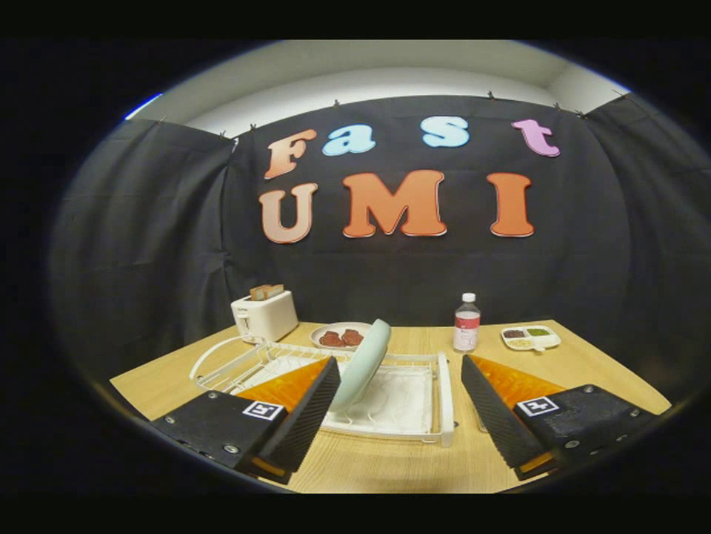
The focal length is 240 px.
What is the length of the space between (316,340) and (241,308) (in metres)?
0.238

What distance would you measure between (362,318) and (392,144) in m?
0.710

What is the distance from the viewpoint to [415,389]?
38.2 centimetres

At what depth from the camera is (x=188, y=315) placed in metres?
0.897

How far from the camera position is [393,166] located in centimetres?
75.3

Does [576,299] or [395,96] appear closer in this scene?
[576,299]

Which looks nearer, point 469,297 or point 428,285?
point 469,297

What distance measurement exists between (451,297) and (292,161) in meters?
0.840

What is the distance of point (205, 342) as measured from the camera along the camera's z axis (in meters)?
0.621

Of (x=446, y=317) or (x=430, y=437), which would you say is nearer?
(x=430, y=437)

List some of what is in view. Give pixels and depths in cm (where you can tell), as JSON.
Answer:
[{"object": "clear bottle", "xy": [466, 323]}, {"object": "white toaster", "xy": [265, 315], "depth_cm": 62.8}, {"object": "pale green plate", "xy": [362, 365]}, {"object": "wooden bench", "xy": [577, 364], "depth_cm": 32.9}, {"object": "divided tray", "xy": [531, 337], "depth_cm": 49.9}, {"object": "white wire dish rack", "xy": [441, 392]}]

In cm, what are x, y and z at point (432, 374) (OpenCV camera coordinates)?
(14.9, 24.9, 42.9)

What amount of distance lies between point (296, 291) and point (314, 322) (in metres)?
0.159

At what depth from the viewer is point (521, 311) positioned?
25.41 inches

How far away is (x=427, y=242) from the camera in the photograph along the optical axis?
733mm

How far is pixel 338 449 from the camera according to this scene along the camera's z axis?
237mm

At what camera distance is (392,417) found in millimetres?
302

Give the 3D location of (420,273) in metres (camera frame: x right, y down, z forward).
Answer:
(0.204, 0.022, 0.746)
